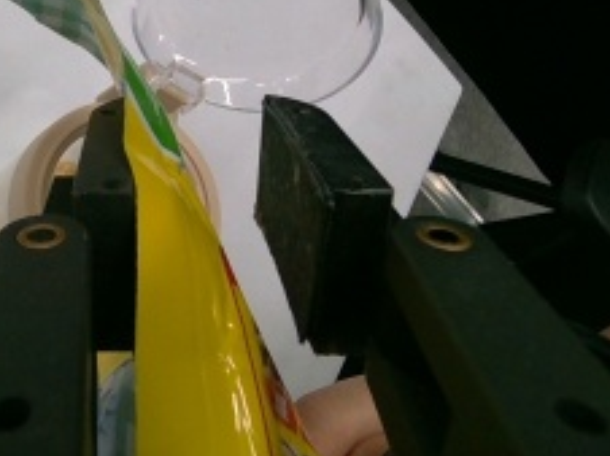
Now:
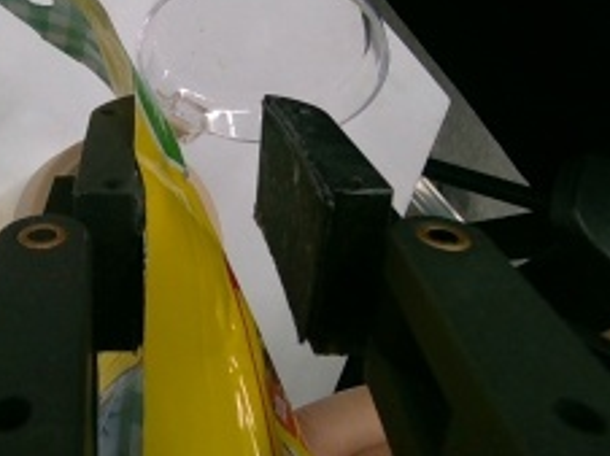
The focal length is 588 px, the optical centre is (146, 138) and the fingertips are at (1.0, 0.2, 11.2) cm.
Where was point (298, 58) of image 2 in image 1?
[292, 22]
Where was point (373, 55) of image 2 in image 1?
[368, 21]
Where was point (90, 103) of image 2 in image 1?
[87, 84]
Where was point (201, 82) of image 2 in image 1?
[196, 48]
